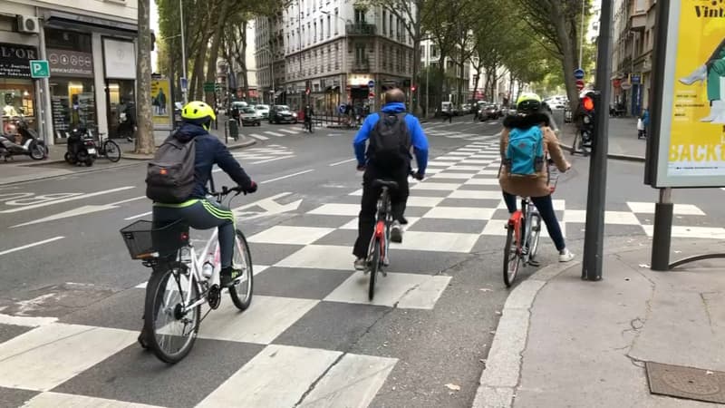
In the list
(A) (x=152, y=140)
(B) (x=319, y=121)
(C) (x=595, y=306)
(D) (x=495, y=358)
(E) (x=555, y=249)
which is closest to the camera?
(D) (x=495, y=358)

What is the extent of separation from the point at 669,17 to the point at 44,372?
548 centimetres

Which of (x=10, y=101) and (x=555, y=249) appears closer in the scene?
(x=555, y=249)

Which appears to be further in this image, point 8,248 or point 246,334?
point 8,248

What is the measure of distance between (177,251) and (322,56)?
62.3 metres

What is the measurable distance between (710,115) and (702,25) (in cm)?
79

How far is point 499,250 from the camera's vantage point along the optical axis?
6.85 meters

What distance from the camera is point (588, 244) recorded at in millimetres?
5250

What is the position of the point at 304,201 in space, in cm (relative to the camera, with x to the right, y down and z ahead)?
(-100, -4, 1033)

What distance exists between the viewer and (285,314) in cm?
480

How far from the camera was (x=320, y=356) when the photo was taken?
3975 millimetres

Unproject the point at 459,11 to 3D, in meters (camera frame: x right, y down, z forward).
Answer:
(8.05, -16.06, 49.47)

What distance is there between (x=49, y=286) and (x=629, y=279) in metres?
5.35

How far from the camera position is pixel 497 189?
1163cm

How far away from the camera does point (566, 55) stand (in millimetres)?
30406

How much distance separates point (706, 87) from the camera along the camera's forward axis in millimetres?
5230

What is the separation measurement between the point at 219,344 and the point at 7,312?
81.3 inches

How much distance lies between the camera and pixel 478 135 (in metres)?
32.4

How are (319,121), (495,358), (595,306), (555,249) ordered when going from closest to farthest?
(495,358) → (595,306) → (555,249) → (319,121)

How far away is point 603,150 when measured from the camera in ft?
16.9

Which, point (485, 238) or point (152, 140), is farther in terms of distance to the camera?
point (152, 140)

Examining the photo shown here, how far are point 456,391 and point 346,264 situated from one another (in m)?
2.96

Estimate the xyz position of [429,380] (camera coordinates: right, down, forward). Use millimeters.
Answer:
(406, 1074, 3615)
